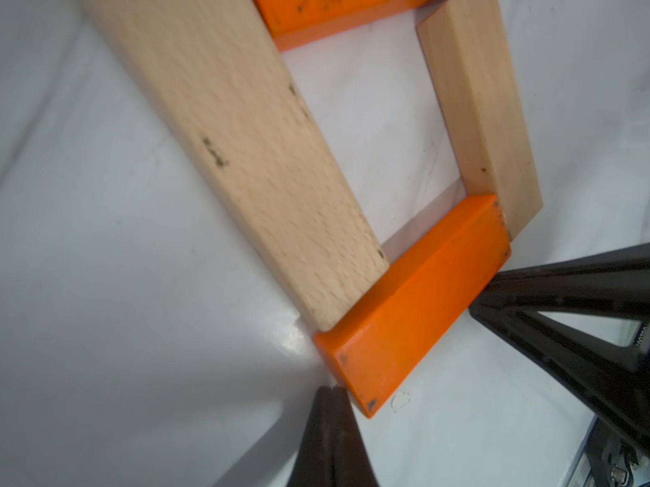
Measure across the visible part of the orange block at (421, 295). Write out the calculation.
True size: about 3.1 cm
Edges: (392, 264), (450, 326)
Size in pixels = sqrt((450 - 392)^2 + (326 - 264)^2) = 85 px
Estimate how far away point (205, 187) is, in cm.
7.3
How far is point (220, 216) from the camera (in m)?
0.075
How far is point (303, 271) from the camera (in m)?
0.073
